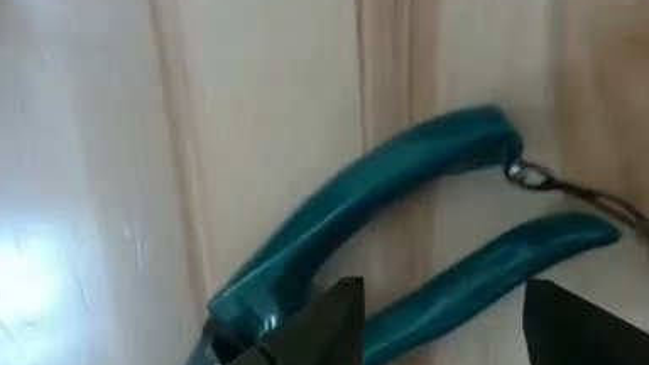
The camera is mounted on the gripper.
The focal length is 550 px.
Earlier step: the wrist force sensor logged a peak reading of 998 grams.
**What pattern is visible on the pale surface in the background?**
wood grain streaks

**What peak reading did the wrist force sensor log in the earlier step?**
998 grams

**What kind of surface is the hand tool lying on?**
a wooden surface

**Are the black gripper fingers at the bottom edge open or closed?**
open

**Which is closer to where the photo was taken from, the point at x=330, y=355 or the pruning shears seen at x=332, y=213? Tell me briefly.**
The point at x=330, y=355, by the look of it.

**Distance from camera: which is greater, the point at x=232, y=29 or the point at x=565, y=81? Tell me briefly.**
That's the point at x=232, y=29.

**Is the separation between the point at x=403, y=283 and the camera under 200 mm? (yes/no)**
yes

